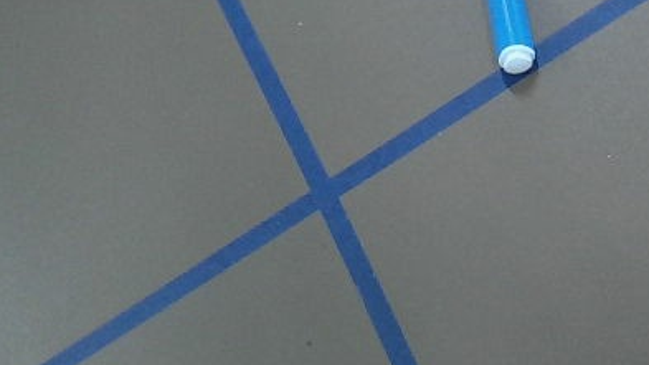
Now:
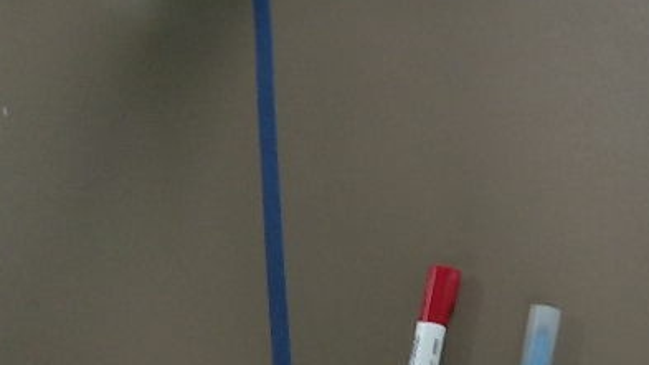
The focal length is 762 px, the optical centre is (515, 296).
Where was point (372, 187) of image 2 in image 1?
out of view
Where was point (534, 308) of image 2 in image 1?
out of view
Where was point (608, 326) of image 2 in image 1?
out of view
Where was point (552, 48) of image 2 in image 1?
out of view
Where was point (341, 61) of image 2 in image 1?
out of view
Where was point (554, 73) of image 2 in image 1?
out of view
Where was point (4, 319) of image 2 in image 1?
out of view
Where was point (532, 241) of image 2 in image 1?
out of view
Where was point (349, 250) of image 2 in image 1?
out of view
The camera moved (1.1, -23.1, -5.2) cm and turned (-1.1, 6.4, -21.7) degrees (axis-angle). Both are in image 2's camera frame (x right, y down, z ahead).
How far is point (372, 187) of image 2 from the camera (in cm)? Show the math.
Same point in image 1: out of view, so can't triangulate
Depth ~ 42.5 cm
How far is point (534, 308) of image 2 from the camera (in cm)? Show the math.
Same point in image 1: out of view, so can't triangulate
Depth ~ 39.7 cm
